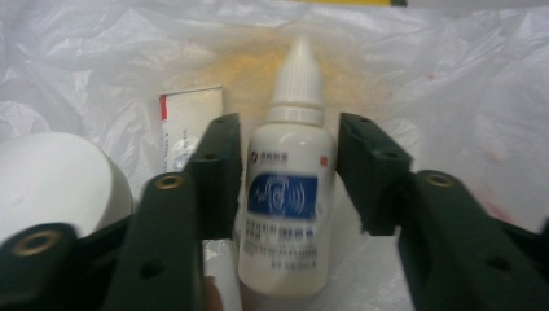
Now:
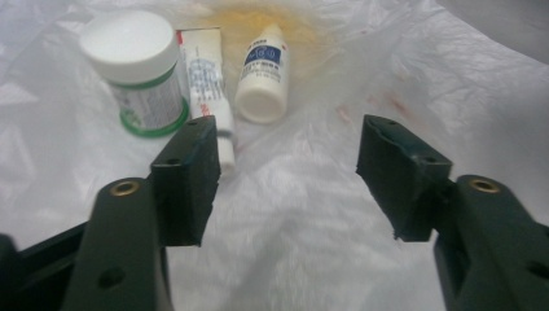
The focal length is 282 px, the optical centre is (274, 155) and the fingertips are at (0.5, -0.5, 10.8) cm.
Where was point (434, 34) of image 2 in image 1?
[542, 76]
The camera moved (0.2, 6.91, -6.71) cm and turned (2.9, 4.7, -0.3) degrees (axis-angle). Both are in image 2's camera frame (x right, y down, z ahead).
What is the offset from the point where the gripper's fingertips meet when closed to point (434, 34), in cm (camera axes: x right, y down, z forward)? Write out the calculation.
Match in image 1: (542, 76)
Lens distortion: small
Without the rotation = (542, 76) rotated by (-2.9, -4.7, 0.3) degrees = (499, 97)
Shift in x = 499 - 434 = 65 px
Pixels from centre = 499 - 274 = 225 px
Depth = (focal length * move right - pixels from centre * move ahead) / shift = (282 * 0.2 - 225 * (-6.71)) / 65 = (56.4 - (-1509.75)) / 65 = 1566.15 / 65 = 24.1 cm
Right of the camera = (x - centre x) * depth / focal length = (434 - 274) * 24.1 / 282 = 13.7 cm
Down from the camera = (y - centre y) * depth / focal length = (34 - 155) * 24.1 / 282 = -10.3 cm
From the fingertips = (right, down, depth) - fingertips = (13.7, -10.3, 24.1) - (0.5, -0.5, 10.8) = (13.2, -9.8, 13.3) cm
Between the fingers? no
